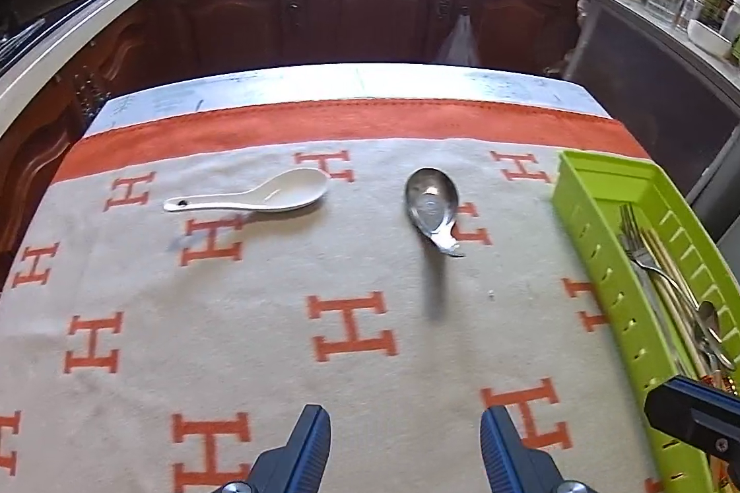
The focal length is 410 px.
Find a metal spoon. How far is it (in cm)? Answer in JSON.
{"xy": [430, 194], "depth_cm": 30.3}
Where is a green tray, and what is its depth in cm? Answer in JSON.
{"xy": [587, 206], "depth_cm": 26.6}
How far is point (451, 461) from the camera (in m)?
0.199
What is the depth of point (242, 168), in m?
0.304
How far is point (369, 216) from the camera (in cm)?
28.7
